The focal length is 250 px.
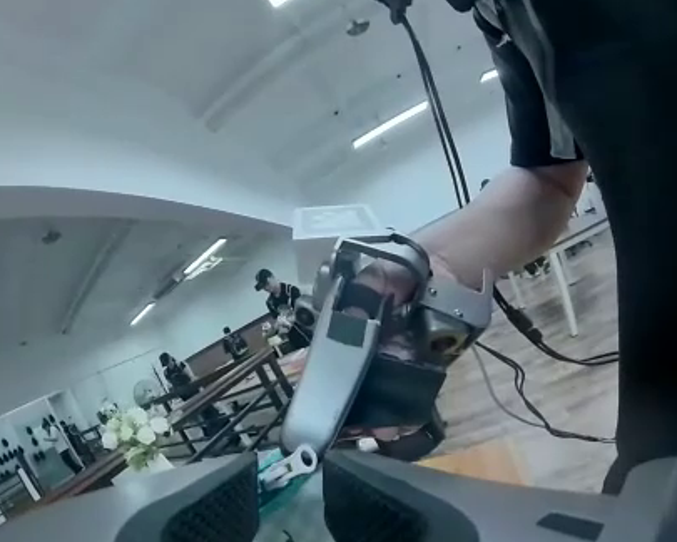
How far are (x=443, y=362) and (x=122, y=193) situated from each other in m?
1.602

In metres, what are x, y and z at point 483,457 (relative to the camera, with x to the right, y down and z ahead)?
(0.285, 0.318, 0.365)

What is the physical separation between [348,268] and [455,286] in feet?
0.239

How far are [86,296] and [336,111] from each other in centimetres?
523.7

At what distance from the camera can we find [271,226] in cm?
293.2

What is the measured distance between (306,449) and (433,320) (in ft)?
0.354

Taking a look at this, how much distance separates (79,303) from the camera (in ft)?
10.320

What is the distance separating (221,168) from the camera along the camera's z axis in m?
2.389

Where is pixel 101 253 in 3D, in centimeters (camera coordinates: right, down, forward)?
(-348.5, -46.6, 284.6)

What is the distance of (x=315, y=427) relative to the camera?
0.306 feet

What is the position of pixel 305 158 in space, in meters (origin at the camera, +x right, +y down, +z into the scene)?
(-0.531, -2.004, 4.432)

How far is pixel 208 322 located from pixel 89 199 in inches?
169.84

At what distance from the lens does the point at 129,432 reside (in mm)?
352

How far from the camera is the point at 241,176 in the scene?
273.2 centimetres

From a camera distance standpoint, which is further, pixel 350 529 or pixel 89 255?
pixel 89 255

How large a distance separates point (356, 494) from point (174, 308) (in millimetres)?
5875

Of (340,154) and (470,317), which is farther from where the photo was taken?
(340,154)

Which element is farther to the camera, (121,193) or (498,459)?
(121,193)

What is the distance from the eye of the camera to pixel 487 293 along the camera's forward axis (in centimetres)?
16.9

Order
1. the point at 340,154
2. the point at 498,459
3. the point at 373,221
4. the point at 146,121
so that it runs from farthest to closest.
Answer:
the point at 340,154 > the point at 146,121 > the point at 498,459 > the point at 373,221

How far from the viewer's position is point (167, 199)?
54.97 inches

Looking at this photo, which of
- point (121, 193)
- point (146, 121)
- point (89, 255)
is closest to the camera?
point (121, 193)

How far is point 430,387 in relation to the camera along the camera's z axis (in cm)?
14.7
